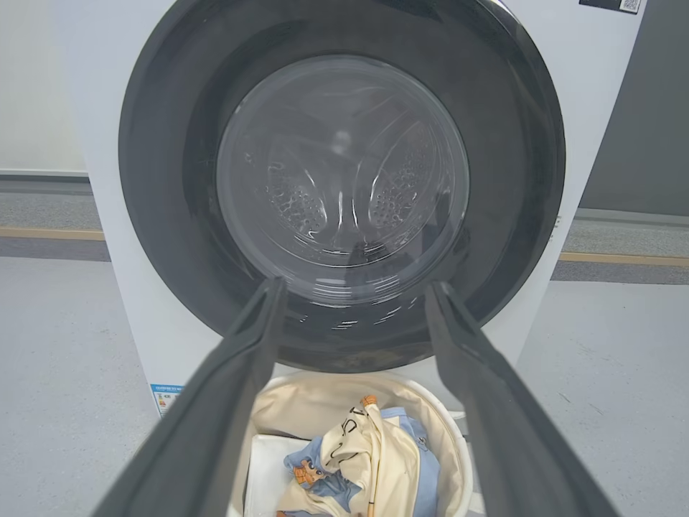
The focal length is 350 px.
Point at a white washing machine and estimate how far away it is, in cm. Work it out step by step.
Pixel: (341, 144)
Edges: (97, 205), (576, 205)
Size in pixels = 576 - 97 = 479 px
True size ≈ 60.2 cm
Distance from the camera = focal length · true size / size in pixels = 350 · 60.2 / 479 = 44.0 cm
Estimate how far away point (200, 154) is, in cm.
40.1
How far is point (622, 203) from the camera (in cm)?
150.7
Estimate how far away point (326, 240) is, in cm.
49.3
